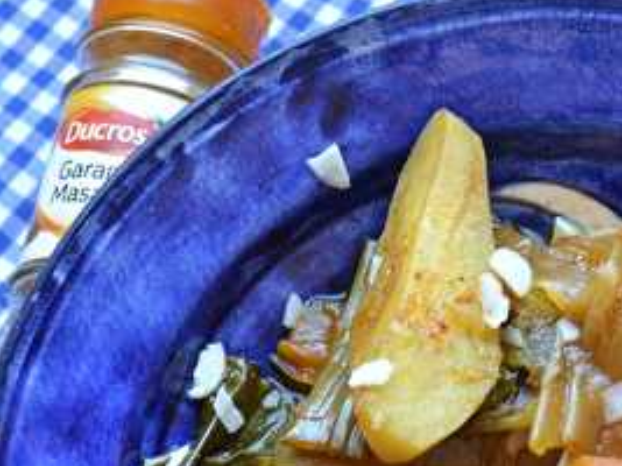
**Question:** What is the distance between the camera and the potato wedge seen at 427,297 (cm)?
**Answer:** Around 45.7 centimetres.

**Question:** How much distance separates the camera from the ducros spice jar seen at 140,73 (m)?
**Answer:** Around 0.538 metres.

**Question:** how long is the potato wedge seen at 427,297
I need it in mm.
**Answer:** Around 79 millimetres.

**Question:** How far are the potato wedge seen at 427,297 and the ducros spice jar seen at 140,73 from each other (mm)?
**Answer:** Around 124 millimetres.

